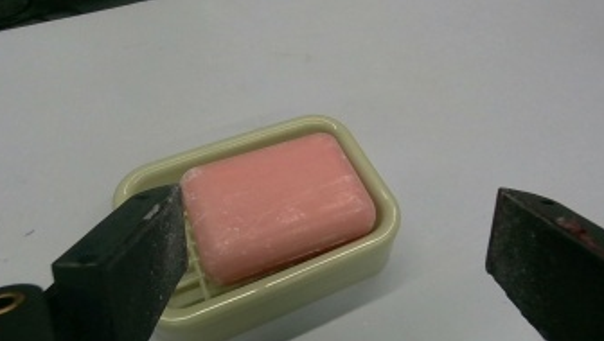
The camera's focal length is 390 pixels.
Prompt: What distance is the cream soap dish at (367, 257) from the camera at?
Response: About 174 millimetres.

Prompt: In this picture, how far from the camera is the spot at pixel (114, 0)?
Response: About 1389 millimetres.

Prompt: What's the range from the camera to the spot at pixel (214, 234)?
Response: About 157 millimetres.

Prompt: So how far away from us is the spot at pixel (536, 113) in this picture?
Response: About 268 millimetres.

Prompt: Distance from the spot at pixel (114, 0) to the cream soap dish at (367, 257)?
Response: About 1539 millimetres.

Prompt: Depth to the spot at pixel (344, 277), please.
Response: About 179 millimetres.

